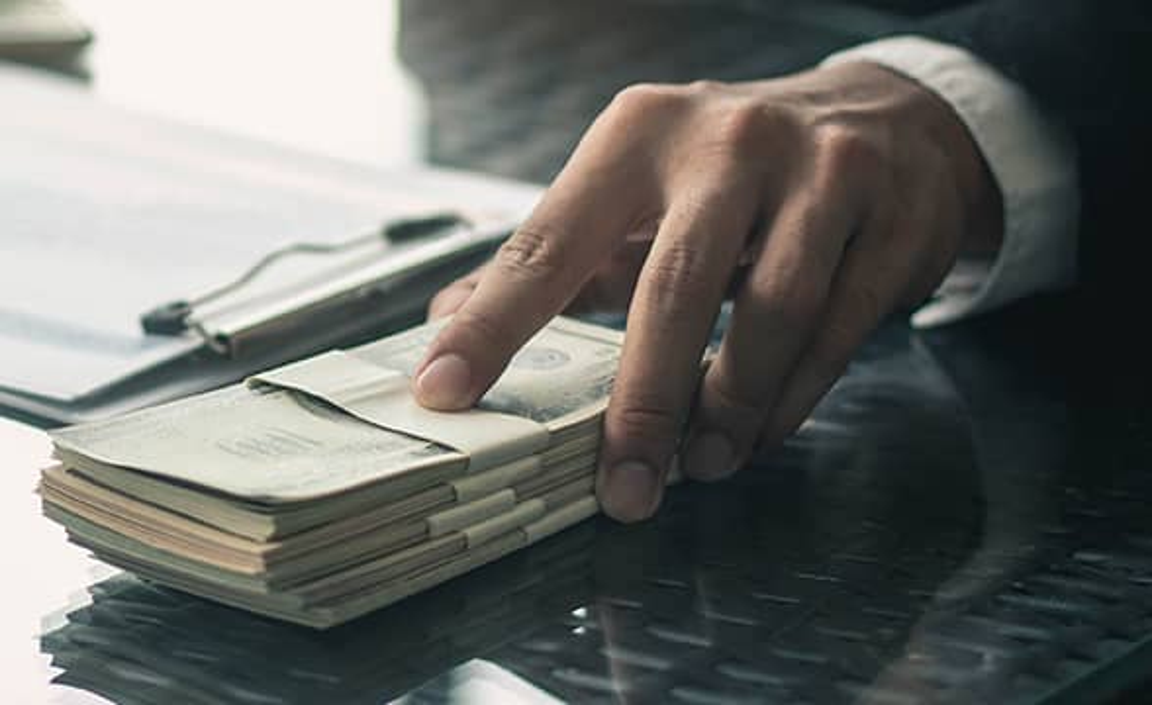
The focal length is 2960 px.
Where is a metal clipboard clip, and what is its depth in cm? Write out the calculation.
Location: (332, 284)
Opposite edges: (147, 331), (512, 226)
Span in pixels = √((512 − 147)² + (331 − 226)²) = 380 px
True span ≈ 11.6 cm
Distance from the camera = focal length × true span ÷ span in pixels = 2960 × 11.6 ÷ 380 = 90.4 cm
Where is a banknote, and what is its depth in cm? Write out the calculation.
Location: (328, 433)
Opposite edges: (69, 465), (614, 371)
Span in pixels = √((614 − 69)² + (465 − 371)²) = 553 px
True span ≈ 13.5 cm
Distance from the camera = focal length × true span ÷ span in pixels = 2960 × 13.5 ÷ 553 = 72.3 cm
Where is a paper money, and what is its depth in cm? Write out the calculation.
Location: (339, 476)
Opposite edges: (49, 516), (598, 433)
Span in pixels = √((598 − 49)² + (516 − 433)²) = 555 px
True span ≈ 13.3 cm
Distance from the camera = focal length × true span ÷ span in pixels = 2960 × 13.3 ÷ 555 = 70.9 cm
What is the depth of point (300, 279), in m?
0.908
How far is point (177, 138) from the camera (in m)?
1.099
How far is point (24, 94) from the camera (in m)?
1.174
